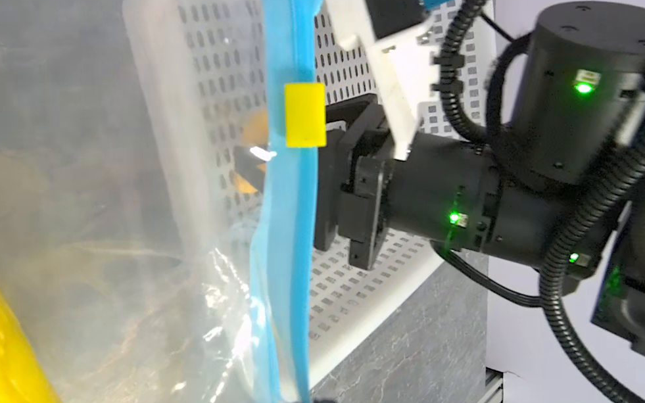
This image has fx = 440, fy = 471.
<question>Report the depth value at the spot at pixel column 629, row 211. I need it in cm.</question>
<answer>Roughly 21.4 cm.</answer>
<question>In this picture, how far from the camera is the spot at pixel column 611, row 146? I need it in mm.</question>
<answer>It's roughly 190 mm from the lens.</answer>
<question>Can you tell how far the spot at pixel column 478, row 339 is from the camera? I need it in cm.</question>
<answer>Roughly 72.3 cm.</answer>
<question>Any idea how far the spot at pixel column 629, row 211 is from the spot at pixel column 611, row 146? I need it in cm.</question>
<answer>Roughly 4.1 cm.</answer>
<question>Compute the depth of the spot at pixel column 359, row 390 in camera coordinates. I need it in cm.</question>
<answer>Approximately 48.7 cm.</answer>
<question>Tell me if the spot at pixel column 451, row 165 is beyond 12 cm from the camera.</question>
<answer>yes</answer>
